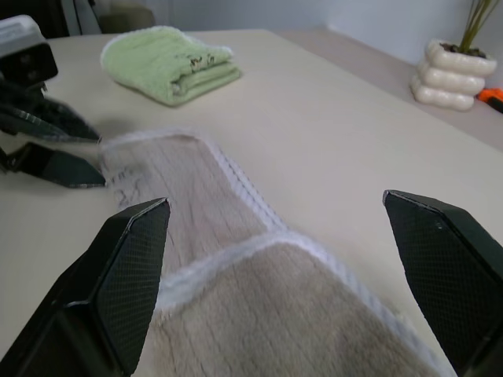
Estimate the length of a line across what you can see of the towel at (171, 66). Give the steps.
Actual size ≈ 16.6 cm
Edge pixels: (107, 43), (222, 85)
Apparent size = √((222 − 107)² + (85 − 43)²) = 122 px
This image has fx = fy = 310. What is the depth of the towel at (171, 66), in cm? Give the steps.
Distance from the camera = focal length × actual size ÷ apparent size = 310 × 16.6 ÷ 122 = 42.2 cm
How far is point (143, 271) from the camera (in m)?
0.076
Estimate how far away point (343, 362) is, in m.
0.159
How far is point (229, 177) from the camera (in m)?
0.286
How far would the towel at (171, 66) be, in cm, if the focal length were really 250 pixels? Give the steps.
Distance from the camera = focal length × actual size ÷ apparent size = 250 × 16.6 ÷ 122 = 34.0 cm
